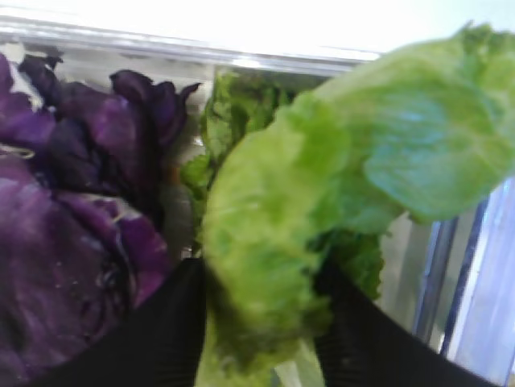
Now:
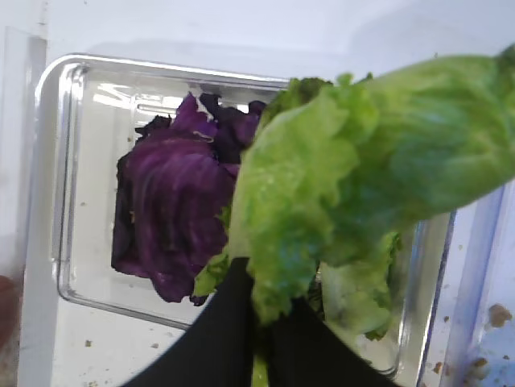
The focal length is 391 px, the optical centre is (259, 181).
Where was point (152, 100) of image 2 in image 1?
out of view
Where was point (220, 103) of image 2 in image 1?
[59, 74]
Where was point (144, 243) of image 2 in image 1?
out of view
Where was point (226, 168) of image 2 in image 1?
[69, 203]
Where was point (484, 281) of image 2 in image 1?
[493, 342]
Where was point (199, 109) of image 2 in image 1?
[16, 87]
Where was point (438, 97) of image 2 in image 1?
moved
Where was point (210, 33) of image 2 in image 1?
out of view
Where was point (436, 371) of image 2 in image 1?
out of view
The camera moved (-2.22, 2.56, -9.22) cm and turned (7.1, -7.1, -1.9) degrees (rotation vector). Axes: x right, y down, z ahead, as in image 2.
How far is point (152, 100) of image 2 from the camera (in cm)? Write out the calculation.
In image 1: out of view, so can't triangulate
Depth ~ 25.5 cm
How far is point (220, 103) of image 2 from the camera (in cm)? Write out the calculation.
In image 1: (59, 74)
Lens distortion: small
Corrected for the turn = (59, 74) rotated by (-7.1, 7.1, 1.9) degrees = (123, 124)
Shift in x = 123 - 220 = -97 px
Pixels from centre = 123 - 259 = -136 px
Depth = (focal length * move right - pixels from centre * move ahead) / shift = (391 * (-2.22) - (-136) * (-9.22)) / (-97) = (-868.02 - 1253.92) / (-97) = -2121.94 / (-97) = 21.9 cm
